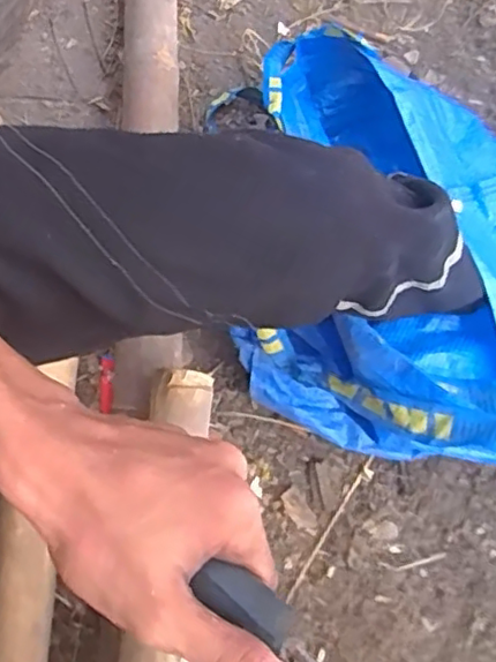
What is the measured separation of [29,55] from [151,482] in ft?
2.335

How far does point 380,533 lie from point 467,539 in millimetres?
86

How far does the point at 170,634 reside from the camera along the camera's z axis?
0.284 meters

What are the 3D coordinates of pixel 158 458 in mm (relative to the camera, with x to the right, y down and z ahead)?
(-42, 53, 309)

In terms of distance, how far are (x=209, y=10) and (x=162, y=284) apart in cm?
67.1

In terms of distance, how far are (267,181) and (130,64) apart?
50.5 centimetres

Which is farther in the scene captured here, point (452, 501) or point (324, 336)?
point (452, 501)

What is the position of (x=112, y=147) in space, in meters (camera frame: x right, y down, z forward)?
(-0.079, -0.106, 0.363)

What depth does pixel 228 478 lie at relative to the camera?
0.313 m

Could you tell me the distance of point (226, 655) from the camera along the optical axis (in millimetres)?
285

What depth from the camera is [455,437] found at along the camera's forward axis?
1.969 feet

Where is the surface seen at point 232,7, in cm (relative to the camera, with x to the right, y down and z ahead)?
(-1.8, -46.5, 88.2)

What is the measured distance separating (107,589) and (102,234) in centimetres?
16.2

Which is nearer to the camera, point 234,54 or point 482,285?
point 482,285

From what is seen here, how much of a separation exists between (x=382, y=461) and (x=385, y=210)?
44.1 centimetres

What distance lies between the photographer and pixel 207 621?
0.290 meters

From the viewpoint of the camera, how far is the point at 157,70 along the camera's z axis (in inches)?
30.40

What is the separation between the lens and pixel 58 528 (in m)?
0.291

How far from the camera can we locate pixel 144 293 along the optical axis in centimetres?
36.5

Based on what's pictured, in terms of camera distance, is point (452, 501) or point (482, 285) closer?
point (482, 285)

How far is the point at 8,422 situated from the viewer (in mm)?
289
